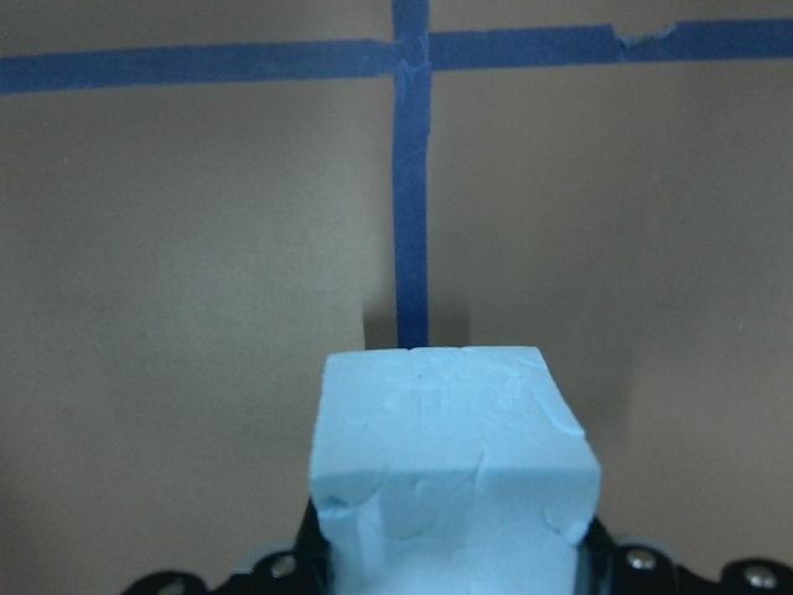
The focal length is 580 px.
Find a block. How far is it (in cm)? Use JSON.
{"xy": [455, 471], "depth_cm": 11.4}
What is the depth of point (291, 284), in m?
0.182
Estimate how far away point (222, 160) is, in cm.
17.0
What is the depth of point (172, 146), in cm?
17.0
